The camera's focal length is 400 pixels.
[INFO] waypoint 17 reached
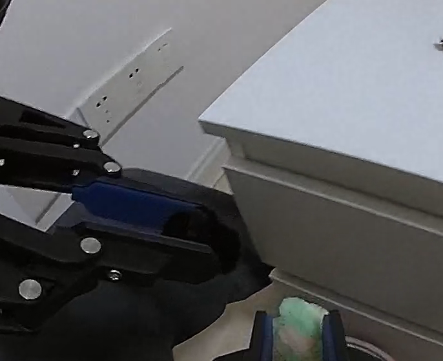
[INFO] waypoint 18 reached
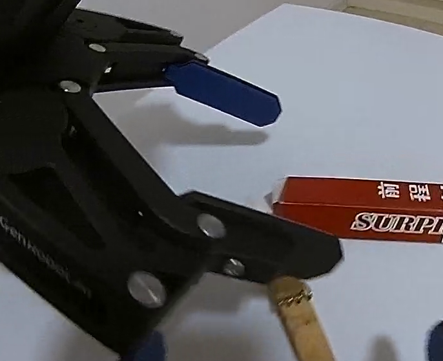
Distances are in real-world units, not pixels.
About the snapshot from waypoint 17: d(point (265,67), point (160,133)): 50.8 cm
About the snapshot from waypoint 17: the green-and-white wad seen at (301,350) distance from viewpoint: 11.6 cm
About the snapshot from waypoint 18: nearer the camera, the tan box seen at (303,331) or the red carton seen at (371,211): The tan box
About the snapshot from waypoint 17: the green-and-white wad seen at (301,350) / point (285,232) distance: 22.4 cm
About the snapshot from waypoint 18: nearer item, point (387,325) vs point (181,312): Point (387,325)
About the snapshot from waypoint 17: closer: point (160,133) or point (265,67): Point (265,67)
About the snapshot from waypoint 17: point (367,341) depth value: 42.6 cm
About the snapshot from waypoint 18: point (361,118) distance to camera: 22.6 cm
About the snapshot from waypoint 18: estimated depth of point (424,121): 21.5 cm
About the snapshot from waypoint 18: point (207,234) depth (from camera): 9.7 cm
